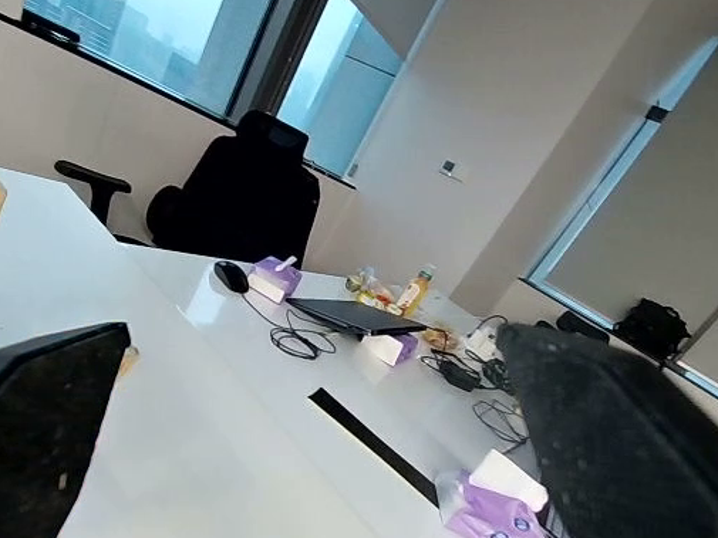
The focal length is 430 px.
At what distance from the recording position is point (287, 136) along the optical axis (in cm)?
159.4

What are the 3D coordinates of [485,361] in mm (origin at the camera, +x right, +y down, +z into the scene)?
(364, 270, 1258)

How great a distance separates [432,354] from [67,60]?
1358 millimetres

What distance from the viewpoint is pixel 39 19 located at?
1285 millimetres

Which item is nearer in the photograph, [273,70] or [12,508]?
[12,508]

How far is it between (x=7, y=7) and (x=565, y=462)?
162.6 cm

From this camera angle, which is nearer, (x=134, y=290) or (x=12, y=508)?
(x=12, y=508)

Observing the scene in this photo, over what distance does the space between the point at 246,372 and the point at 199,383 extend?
0.302 feet

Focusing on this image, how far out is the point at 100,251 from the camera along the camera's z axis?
73.2 cm

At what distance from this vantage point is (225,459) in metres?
0.458

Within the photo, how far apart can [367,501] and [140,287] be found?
19.22 inches

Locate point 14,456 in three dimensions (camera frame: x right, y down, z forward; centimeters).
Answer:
(-5.1, 2.8, 5.8)

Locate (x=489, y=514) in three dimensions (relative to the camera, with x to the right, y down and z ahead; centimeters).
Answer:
(17.0, 31.9, 54.7)

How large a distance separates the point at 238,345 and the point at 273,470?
0.258 metres

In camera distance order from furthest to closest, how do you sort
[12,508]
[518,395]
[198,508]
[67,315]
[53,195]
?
[53,195]
[67,315]
[198,508]
[518,395]
[12,508]

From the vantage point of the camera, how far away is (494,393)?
3.782 feet

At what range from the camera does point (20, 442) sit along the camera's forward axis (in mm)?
59

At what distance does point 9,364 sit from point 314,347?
2.569 ft

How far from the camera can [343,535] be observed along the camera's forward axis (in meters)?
0.451

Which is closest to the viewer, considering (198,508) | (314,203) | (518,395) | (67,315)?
(518,395)

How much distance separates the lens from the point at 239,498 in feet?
1.377

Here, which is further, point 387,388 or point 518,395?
point 387,388

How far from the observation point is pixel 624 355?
2.76 inches
